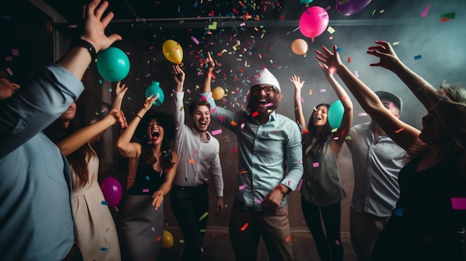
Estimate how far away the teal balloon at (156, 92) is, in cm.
256.3
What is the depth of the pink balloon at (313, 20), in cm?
206.8
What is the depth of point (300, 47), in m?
2.62
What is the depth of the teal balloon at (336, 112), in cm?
225.8
